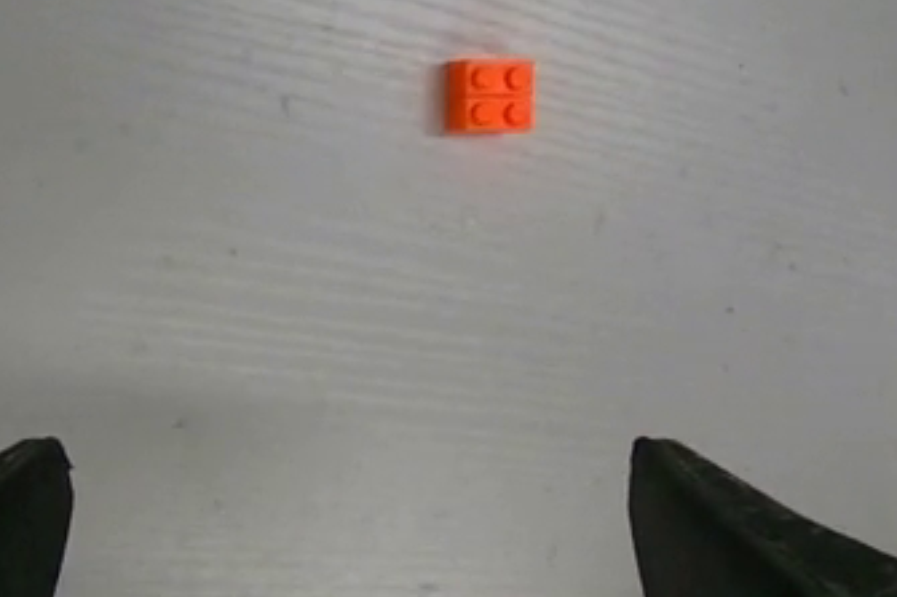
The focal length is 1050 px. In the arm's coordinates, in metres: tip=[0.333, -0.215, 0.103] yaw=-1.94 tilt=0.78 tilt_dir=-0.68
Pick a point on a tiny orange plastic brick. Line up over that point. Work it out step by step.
Tiny orange plastic brick: pixel (491, 92)
Spot straight below the gripper: (242, 361)
Gap right in the image ≈ 0.055 m
Gap up in the image ≈ 0.059 m
Image right, in the arm's axes = (cos(yaw), sin(yaw)) = (cos(-1.94), sin(-1.94)) = (-0.361, -0.933)
Image up, in the arm's axes = (-sin(yaw), cos(yaw)) = (0.933, -0.361)
Move = gap right × image right + gap up × image up = 0.055 × (-0.361, -0.933) + 0.059 × (0.933, -0.361) = (0.035, -0.073) m
Goal = tip + move = (0.333, -0.215) + (0.035, -0.073) = (0.368, -0.288) m
Distance to move = √(0.035² + (-0.073)²) = 0.081 m
Lined up to begin with (within 0.02 m)? 0.081 ≥ 0.02, so no
